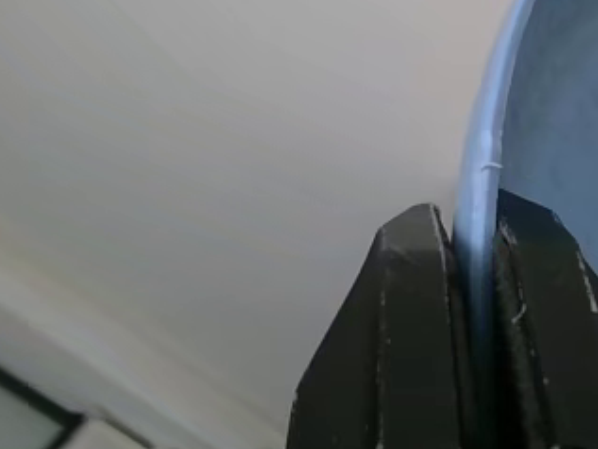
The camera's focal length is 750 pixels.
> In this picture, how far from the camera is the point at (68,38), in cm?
~92.1 centimeters.
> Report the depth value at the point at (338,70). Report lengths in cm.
~84.7 centimeters.
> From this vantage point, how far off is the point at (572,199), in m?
~0.122 meters.
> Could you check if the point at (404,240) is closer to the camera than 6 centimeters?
No.
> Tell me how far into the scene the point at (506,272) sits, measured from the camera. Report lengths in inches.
~2.8 inches.
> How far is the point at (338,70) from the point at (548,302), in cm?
~80.1 centimeters.
